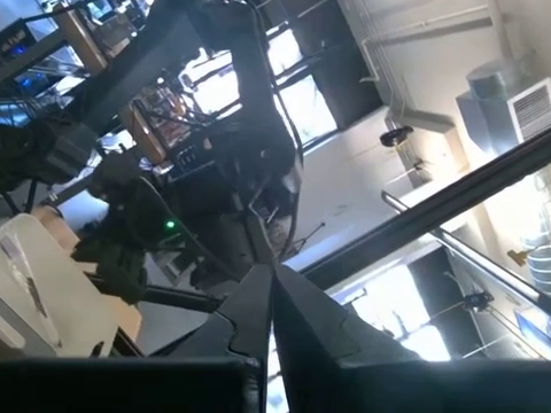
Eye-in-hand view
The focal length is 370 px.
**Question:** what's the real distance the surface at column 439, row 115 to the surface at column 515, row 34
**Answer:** 1.36 metres

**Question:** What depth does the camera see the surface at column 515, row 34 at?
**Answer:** 2.65 metres

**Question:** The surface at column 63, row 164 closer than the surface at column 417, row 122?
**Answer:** yes

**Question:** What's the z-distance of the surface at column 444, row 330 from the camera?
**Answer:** 5.05 metres

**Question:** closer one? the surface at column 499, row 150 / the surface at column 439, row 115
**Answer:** the surface at column 499, row 150

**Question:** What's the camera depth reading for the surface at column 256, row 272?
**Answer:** 0.10 metres

